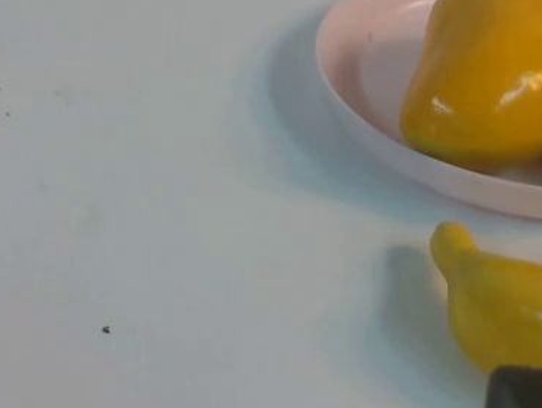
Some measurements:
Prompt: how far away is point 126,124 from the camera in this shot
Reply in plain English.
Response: It's roughly 373 mm from the lens.

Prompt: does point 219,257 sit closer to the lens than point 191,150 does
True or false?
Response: true

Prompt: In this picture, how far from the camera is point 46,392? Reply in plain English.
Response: Roughly 266 mm.

